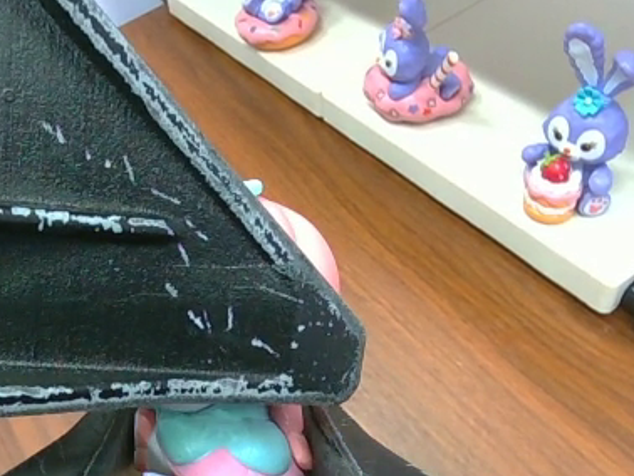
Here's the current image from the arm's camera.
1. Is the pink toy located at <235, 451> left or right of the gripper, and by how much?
Right: 0.003 m.
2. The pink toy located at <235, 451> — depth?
Around 0.109 m.
